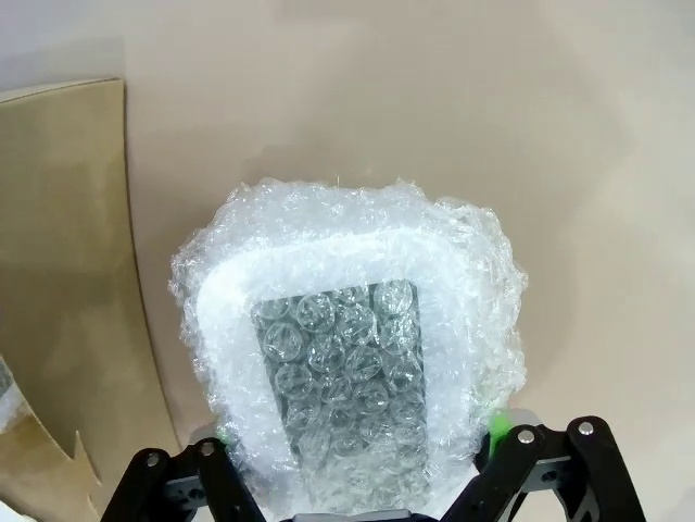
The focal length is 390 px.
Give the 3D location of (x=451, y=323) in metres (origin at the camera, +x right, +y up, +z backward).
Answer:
(0.023, -0.013, -0.088)

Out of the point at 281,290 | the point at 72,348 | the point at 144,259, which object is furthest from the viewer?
the point at 144,259

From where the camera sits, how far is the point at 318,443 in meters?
0.098

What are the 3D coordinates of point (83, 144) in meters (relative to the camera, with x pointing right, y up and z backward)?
(-0.085, 0.039, -0.100)

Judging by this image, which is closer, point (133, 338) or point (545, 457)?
point (545, 457)

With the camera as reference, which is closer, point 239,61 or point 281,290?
point 281,290

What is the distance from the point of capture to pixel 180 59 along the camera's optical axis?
11.2 cm

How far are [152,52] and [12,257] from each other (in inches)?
3.23

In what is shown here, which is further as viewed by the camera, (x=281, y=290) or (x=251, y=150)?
(x=251, y=150)

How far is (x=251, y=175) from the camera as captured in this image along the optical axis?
0.429 ft

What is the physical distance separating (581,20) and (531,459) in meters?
0.133

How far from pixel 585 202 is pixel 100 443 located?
20.7 cm

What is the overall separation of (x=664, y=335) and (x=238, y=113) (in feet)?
0.701

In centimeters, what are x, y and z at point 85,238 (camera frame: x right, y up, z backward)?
(-8.8, 0.9, -10.9)

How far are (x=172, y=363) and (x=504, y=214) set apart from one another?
6.46 inches

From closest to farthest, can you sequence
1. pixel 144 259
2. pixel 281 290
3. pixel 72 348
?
pixel 281 290 → pixel 72 348 → pixel 144 259

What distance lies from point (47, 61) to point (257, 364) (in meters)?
0.148

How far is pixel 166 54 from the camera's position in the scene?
111 millimetres

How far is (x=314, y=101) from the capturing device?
0.118 meters

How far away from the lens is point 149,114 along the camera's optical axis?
0.398 feet

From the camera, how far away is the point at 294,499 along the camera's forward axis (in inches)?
4.17

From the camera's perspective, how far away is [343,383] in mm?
93

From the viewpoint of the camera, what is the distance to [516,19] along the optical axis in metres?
0.099
